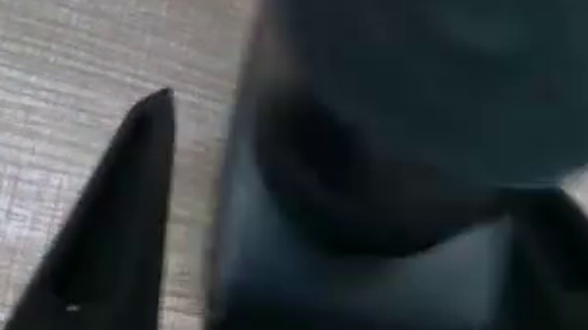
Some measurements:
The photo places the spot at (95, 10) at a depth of 6.4 inches.
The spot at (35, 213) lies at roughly 5.9 inches from the camera.
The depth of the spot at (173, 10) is 6.8 inches.
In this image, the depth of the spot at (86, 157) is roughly 6.2 inches.
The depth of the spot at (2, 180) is 5.8 inches.
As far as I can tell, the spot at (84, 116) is 6.3 inches from the camera.
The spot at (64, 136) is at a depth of 6.1 inches.
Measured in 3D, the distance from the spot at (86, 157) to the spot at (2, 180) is 0.8 inches.
